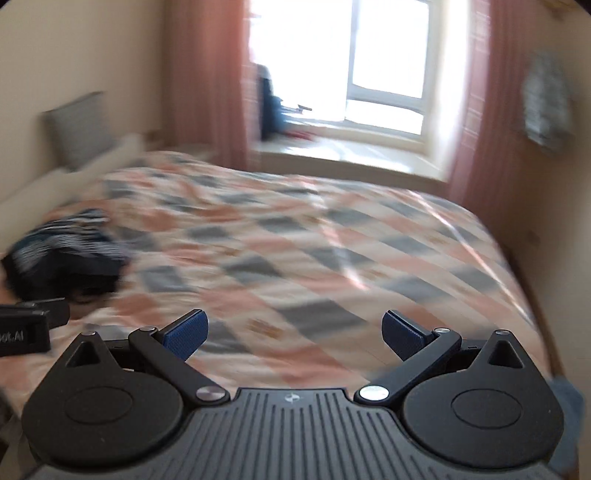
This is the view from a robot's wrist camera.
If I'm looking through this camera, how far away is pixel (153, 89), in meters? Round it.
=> 1.56 m.
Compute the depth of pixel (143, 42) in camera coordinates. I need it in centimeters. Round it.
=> 128 cm.
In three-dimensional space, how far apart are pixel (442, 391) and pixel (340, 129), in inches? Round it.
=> 103 in.
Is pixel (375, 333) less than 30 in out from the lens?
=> Yes.
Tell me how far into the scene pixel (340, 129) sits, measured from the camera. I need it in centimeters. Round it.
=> 237 cm.
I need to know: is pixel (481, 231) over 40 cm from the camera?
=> Yes.
